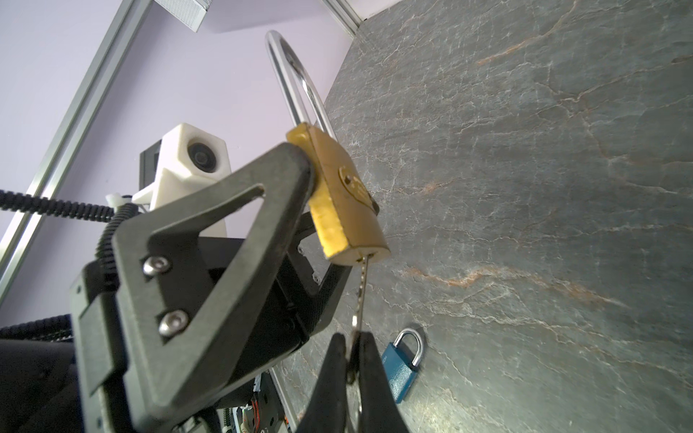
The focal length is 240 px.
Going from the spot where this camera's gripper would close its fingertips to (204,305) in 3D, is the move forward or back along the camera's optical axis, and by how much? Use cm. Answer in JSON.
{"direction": "back", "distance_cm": 1.8}

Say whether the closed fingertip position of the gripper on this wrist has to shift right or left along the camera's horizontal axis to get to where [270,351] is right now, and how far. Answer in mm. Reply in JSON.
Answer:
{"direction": "left", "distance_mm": 37}

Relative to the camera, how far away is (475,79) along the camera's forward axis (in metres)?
0.312

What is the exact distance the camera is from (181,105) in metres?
0.520

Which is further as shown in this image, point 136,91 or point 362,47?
point 362,47

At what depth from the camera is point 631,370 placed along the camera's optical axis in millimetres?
151

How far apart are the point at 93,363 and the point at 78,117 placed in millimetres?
573

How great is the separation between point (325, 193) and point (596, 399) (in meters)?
0.221

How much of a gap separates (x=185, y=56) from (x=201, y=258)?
23.12 inches

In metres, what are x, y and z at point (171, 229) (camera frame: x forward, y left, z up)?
(0.090, 0.066, -0.007)

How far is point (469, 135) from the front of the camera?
0.955 ft

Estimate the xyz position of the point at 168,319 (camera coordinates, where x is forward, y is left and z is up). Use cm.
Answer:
(7.7, 5.8, -3.3)

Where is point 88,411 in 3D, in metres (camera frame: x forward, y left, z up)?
(0.078, 0.084, -0.061)

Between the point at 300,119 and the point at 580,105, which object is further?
the point at 580,105

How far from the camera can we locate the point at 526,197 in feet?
0.739

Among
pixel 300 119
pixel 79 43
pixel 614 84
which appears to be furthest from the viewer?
pixel 79 43

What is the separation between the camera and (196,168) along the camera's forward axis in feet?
0.480

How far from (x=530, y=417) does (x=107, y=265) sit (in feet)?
0.885

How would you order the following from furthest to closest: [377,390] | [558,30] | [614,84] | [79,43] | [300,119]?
[79,43], [558,30], [614,84], [300,119], [377,390]

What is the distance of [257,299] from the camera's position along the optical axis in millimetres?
81

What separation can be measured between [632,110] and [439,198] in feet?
0.540

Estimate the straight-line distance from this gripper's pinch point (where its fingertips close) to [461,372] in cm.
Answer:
17.8

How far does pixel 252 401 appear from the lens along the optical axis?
0.393 metres

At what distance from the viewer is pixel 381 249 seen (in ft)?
0.296

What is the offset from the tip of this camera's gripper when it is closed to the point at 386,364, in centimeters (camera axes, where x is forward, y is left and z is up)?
(15.8, -3.8, -10.2)

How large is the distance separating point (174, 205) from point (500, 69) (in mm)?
352

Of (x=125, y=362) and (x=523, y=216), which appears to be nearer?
(x=125, y=362)
